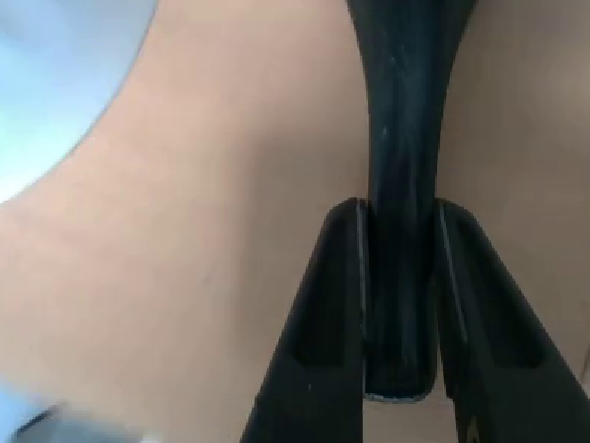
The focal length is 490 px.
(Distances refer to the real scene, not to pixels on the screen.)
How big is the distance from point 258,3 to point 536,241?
0.104 metres

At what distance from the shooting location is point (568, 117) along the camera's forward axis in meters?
0.126

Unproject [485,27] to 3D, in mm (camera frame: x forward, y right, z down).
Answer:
(130, 52, -53)

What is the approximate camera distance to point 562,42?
127 mm

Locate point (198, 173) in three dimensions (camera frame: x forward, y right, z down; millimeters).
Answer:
(148, -27, -14)

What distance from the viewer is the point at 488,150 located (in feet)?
0.426

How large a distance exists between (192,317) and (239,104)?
6.3cm

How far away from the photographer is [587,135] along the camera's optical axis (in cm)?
12.5

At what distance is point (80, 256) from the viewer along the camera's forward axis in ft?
0.502

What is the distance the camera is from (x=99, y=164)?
15.3 cm

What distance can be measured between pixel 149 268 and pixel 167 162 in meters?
0.031

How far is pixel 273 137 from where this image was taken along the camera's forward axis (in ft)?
0.472

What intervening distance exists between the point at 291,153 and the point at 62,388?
95 mm

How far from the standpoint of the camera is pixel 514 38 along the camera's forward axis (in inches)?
5.06

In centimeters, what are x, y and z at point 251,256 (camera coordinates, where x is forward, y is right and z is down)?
(14.2, -1.2, 1.0)

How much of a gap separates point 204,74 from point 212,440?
0.106 m

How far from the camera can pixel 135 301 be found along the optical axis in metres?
0.148
